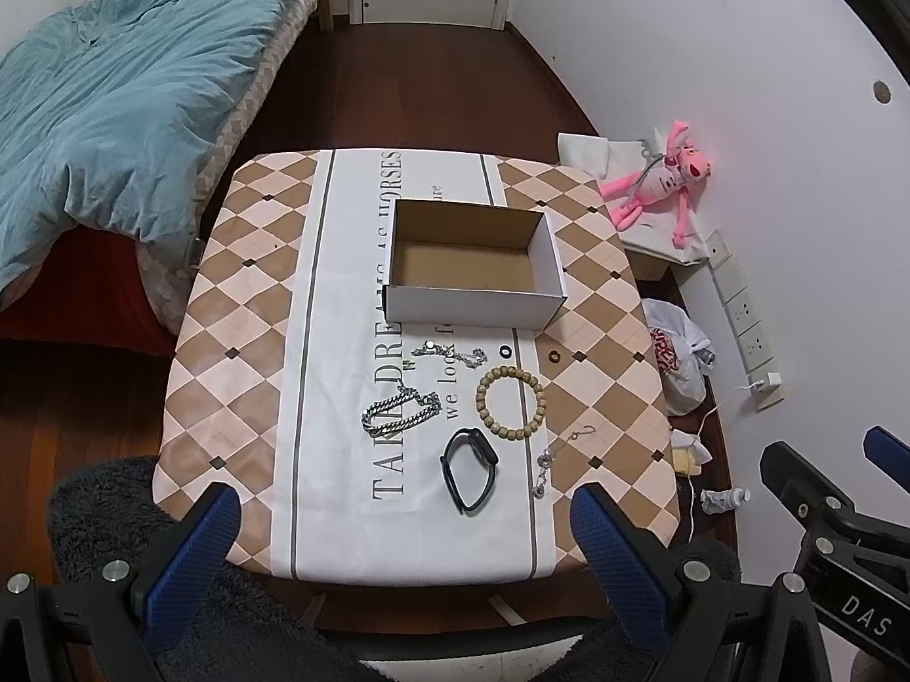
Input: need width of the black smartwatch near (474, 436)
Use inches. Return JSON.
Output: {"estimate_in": 2}
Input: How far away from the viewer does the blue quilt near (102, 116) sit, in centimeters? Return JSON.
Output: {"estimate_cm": 36}
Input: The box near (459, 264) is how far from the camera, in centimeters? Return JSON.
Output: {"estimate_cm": 46}
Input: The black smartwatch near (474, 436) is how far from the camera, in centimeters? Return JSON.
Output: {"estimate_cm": 36}
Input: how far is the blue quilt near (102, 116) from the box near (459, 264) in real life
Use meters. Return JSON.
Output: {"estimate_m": 0.55}
